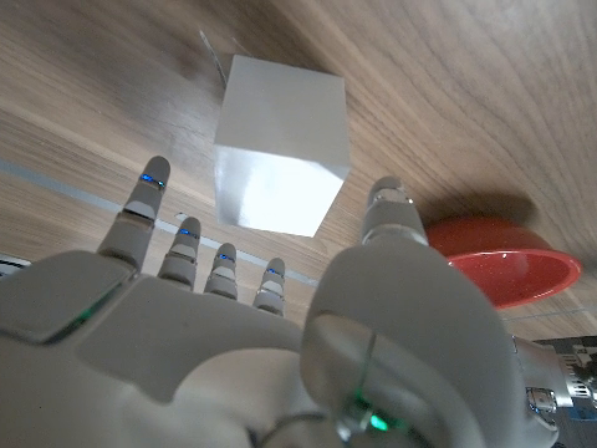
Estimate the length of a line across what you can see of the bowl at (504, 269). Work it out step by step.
Real size ≈ 13.2 cm
Edge pixels: (438, 224), (554, 294)
Size in pixels = sqrt((554 - 438)^2 + (294 - 224)^2) = 135 px
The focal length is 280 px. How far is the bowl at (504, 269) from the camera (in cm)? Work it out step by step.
Distance = focal length * real size / size in pixels = 280 * 13.2 / 135 = 27.4 cm
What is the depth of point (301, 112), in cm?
14.1
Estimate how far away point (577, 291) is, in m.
0.400
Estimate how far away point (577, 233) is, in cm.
27.9
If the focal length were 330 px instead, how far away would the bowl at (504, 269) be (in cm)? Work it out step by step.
Distance = focal length * real size / size in pixels = 330 * 13.2 / 135 = 32.3 cm
